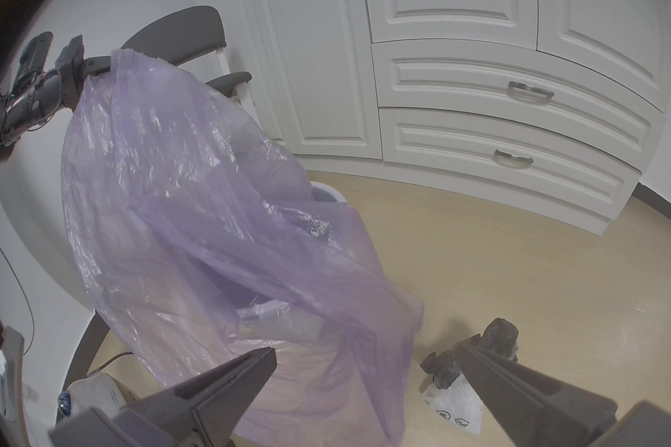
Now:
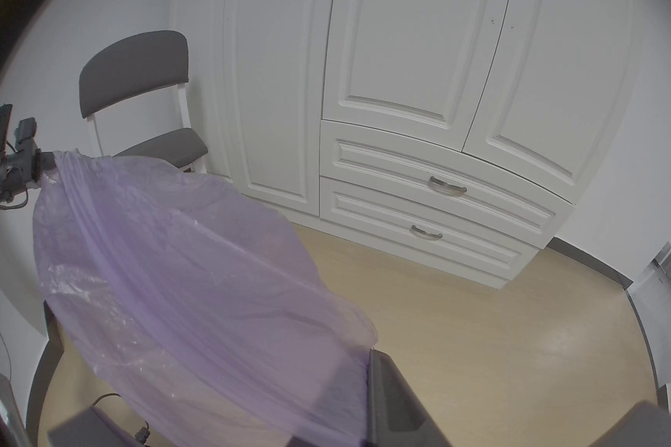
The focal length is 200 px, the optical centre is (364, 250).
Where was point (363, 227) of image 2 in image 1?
[436, 163]
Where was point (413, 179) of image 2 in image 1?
[489, 89]
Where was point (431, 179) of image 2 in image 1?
[510, 85]
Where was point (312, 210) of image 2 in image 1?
[374, 154]
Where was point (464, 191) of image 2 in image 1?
[551, 96]
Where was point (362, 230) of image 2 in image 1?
[434, 168]
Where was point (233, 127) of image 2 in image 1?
[278, 82]
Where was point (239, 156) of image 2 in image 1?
[288, 111]
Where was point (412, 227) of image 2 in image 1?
[495, 152]
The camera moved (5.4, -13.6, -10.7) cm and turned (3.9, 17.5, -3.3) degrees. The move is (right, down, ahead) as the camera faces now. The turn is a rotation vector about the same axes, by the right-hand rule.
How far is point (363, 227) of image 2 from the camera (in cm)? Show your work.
In image 1: (436, 163)
Lens distortion: too large to triangulate
Depth by eye ≈ 73.8 cm
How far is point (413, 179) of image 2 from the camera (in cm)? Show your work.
In image 1: (489, 89)
Lens distortion: too large to triangulate
Depth by eye ≈ 55.4 cm
